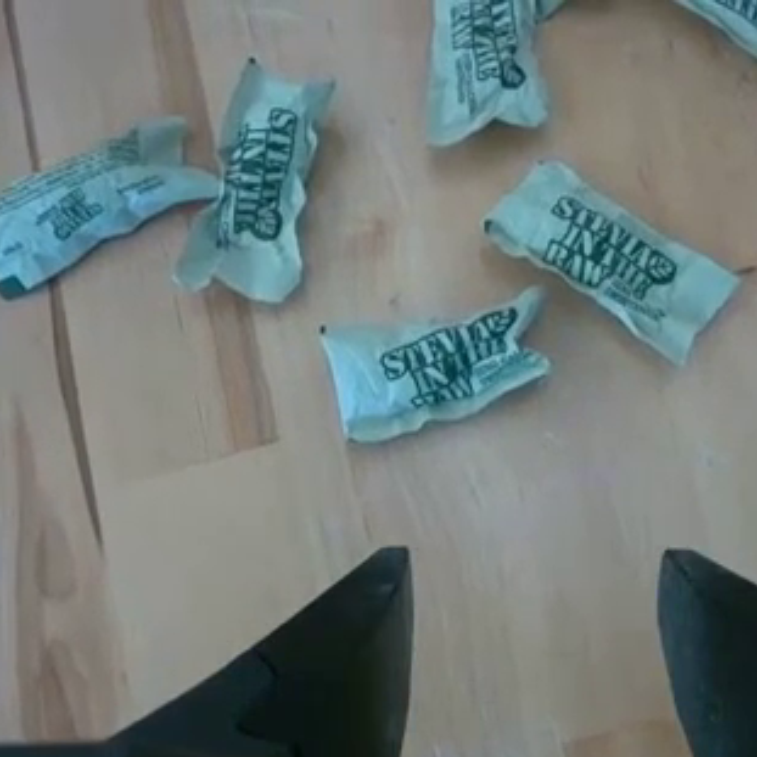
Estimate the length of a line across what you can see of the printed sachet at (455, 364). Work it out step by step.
Physical span ≈ 4.4 cm
Endpoints: (335, 387), (531, 350)
Span in pixels = √((531 − 335)² + (387 − 350)²) = 199 px
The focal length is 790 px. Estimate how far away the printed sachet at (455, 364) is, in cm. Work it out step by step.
Distance from the camera = focal length × physical span ÷ span in pixels = 790 × 4.4 ÷ 199 = 17.5 cm
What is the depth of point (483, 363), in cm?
17.4
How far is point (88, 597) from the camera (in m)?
0.17
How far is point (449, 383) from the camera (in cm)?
17.4
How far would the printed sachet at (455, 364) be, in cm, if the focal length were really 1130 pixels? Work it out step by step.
Distance from the camera = focal length × physical span ÷ span in pixels = 1130 × 4.4 ÷ 199 = 25.0 cm
